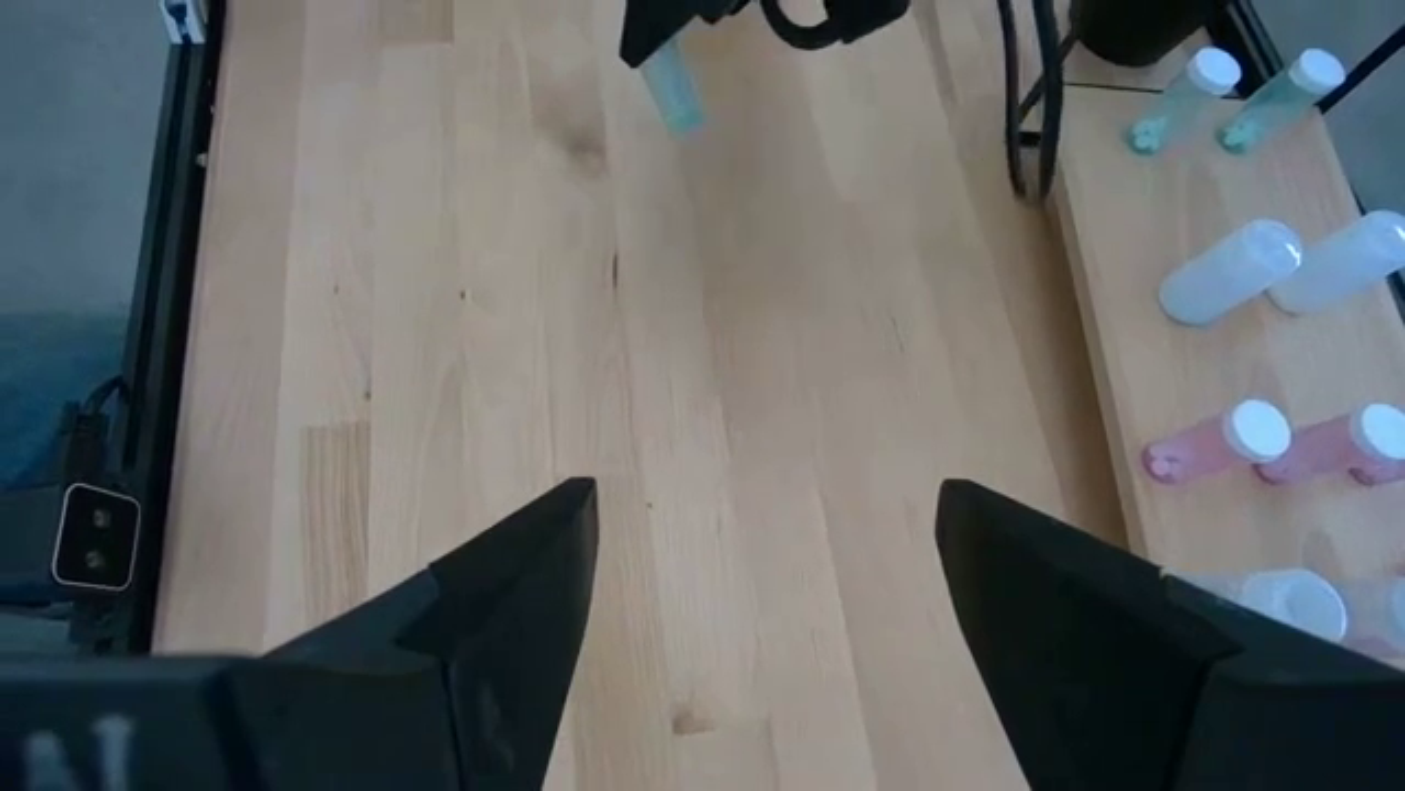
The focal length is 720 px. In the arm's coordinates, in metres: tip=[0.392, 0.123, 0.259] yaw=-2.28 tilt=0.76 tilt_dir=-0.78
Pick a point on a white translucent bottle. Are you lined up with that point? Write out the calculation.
White translucent bottle: pixel (1208, 80)
Where the gripper would land if lowered vertically: (686, 636)
Offset right in the picture ~ 0.276 m
Offset up in the picture ~ 0.285 m
Picture right, in the arm's axes = (cos(yaw), sin(yaw)) = (cos(-2.28), sin(-2.28)) = (-0.651, -0.759)
Picture up, in the arm's axes = (-sin(yaw), cos(yaw)) = (0.759, -0.651)
Move = offset right * picture right + offset up * picture up = 0.276 * (-0.651, -0.759) + 0.285 * (0.759, -0.651) = (0.037, -0.395) m
Target = tip + move = (0.392, 0.123) + (0.037, -0.395) = (0.429, -0.272) m
Distance to move = sqrt(0.037**2 + (-0.395)**2) = 0.397 m
Lined up (within 0.02 m)? 0.397 >= 0.02, so no
